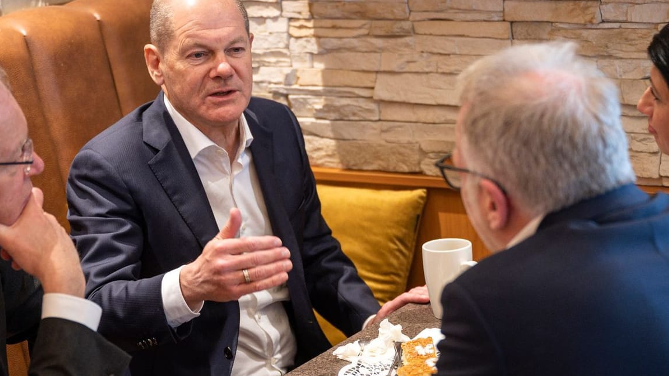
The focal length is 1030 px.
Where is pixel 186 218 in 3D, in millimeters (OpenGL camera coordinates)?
(-339, -70, -2379)

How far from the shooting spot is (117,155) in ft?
7.83

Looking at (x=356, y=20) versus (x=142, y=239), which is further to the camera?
(x=356, y=20)

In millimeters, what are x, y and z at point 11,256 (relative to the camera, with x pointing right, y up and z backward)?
(-528, -112, -1700)

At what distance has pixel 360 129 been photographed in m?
3.56

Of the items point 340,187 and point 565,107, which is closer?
point 565,107

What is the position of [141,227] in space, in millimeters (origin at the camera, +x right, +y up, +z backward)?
(-444, -92, -2387)

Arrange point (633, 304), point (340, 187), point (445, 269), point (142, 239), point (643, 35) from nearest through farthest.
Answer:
point (633, 304), point (445, 269), point (142, 239), point (643, 35), point (340, 187)

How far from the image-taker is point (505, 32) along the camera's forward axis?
3.21 meters

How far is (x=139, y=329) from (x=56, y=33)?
53.6 inches

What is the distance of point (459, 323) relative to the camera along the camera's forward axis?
1.25 metres

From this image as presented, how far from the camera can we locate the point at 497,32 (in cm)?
322

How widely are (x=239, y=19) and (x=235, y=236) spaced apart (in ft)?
2.33

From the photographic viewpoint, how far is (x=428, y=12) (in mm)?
3322

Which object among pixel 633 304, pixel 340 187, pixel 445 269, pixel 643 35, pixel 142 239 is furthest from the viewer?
pixel 340 187

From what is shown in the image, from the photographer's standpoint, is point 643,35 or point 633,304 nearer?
point 633,304

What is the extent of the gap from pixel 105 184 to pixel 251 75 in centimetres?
44

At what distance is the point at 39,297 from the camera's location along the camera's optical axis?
2.10 m

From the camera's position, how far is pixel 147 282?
2160 mm

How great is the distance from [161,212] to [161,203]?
0.02 meters

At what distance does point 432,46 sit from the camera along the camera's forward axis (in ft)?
11.0

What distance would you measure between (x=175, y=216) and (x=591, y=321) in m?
1.36

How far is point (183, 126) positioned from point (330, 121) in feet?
3.87
